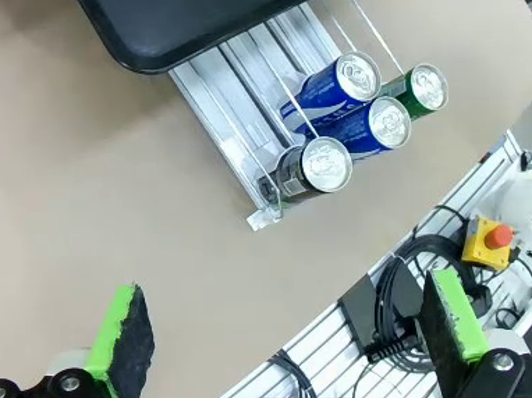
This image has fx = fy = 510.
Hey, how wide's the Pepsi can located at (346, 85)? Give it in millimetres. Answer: ~49 millimetres
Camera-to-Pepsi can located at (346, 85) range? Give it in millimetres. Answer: ~469 millimetres
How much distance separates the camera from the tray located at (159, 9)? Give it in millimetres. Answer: ~419 millimetres
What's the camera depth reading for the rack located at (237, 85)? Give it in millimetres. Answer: ~580 millimetres
